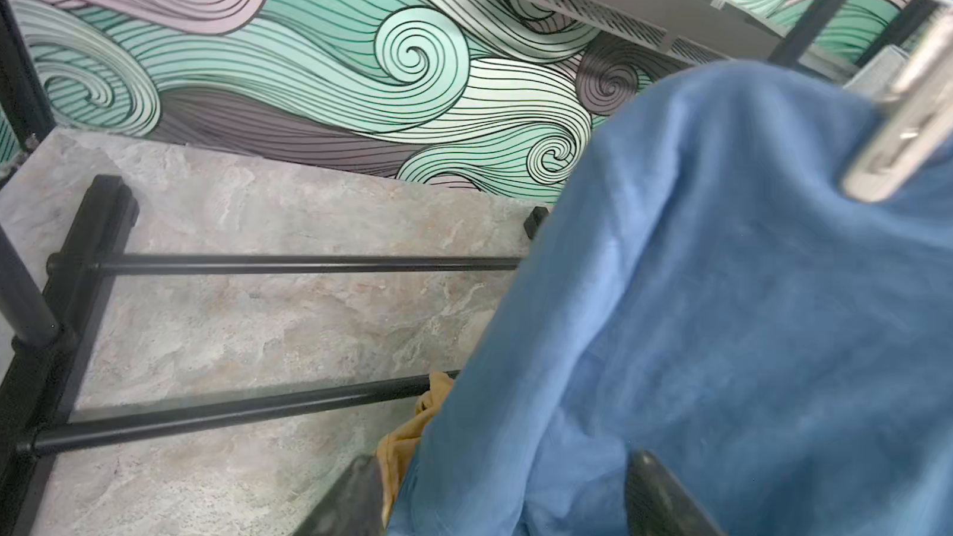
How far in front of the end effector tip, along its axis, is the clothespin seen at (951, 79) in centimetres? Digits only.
5.5
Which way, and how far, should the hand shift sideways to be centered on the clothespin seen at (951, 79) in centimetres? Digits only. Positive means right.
12.4
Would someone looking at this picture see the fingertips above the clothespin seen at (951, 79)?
no
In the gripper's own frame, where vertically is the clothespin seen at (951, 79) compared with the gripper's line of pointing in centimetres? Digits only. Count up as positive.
7.5
